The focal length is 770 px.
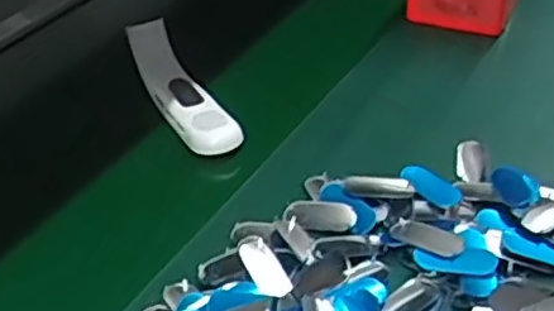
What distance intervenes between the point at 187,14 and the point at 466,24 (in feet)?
3.759

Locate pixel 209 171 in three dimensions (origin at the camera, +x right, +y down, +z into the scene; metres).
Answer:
(-0.063, 0.014, 0.717)

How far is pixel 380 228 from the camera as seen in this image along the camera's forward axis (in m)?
0.612

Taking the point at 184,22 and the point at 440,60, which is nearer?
the point at 440,60

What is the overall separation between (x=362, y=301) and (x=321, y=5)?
434mm

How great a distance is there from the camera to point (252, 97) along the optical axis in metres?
0.938

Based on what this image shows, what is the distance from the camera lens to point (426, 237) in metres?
0.576

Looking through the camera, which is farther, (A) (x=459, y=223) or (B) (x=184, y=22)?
(B) (x=184, y=22)

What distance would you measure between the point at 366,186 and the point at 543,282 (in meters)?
0.154

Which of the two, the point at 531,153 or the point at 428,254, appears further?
the point at 531,153

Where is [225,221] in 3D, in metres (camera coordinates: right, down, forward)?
(-0.041, 0.053, 0.626)

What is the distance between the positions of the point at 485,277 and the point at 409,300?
0.056m

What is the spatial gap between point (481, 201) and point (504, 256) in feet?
0.198

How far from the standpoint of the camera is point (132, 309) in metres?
0.557

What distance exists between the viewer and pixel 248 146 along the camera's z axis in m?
0.715

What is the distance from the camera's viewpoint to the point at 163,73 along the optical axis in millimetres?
787

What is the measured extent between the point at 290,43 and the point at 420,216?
361mm

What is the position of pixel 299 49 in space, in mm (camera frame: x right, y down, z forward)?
(26, -126, 908)

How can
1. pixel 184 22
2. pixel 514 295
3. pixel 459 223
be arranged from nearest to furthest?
pixel 514 295 → pixel 459 223 → pixel 184 22

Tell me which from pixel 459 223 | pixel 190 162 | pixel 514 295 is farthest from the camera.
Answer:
pixel 190 162

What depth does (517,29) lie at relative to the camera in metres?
0.859

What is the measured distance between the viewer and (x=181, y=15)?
6.148ft

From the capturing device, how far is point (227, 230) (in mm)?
620
